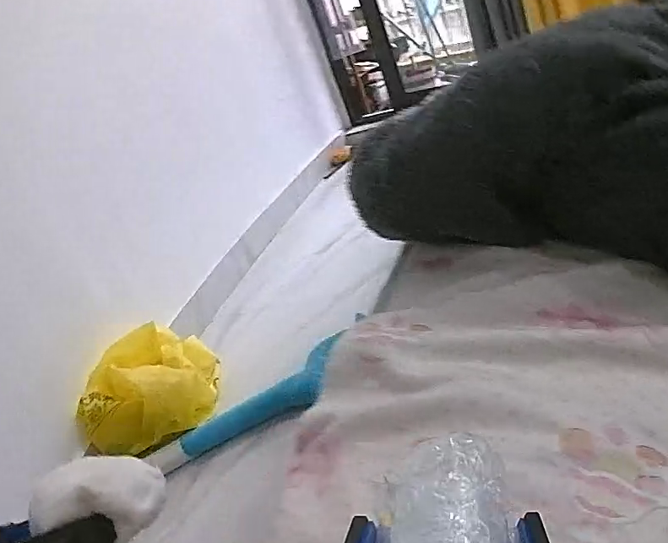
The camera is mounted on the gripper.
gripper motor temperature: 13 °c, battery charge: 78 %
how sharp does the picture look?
a bit soft and grainy
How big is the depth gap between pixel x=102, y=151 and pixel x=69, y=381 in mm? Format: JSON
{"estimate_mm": 164}
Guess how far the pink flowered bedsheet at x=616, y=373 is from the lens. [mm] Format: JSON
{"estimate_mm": 226}
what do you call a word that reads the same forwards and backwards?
a palindrome
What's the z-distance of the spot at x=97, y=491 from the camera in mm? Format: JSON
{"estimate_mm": 196}
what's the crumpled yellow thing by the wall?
a plastic bag
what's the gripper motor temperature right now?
the gripper motor is at 13 °c.
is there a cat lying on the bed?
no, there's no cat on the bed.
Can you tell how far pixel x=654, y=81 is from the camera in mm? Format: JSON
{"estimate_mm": 261}
